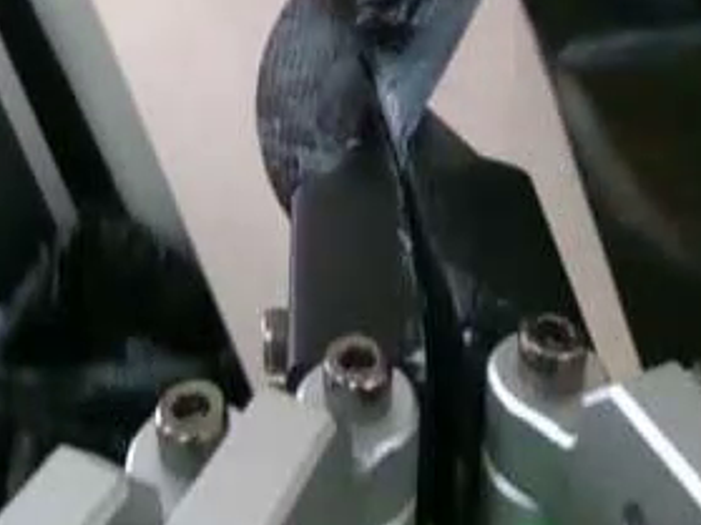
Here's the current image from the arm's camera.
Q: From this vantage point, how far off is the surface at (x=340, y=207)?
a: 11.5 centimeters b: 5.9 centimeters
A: a
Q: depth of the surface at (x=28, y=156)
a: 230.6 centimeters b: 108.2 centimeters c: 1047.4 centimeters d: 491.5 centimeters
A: b
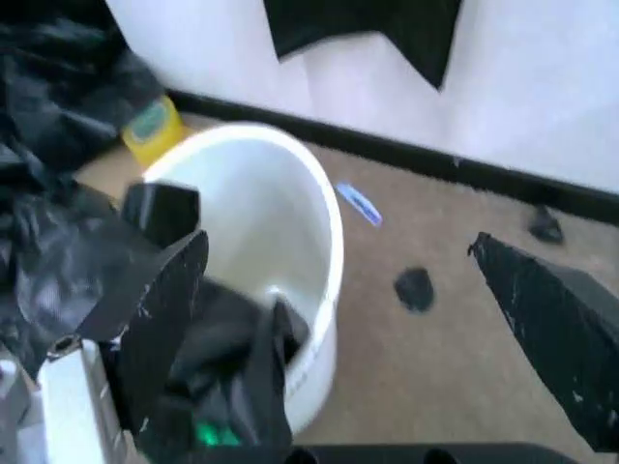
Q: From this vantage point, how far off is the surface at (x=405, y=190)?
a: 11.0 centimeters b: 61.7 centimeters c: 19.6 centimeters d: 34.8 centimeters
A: b
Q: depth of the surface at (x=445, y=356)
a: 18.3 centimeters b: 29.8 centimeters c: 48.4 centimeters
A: c
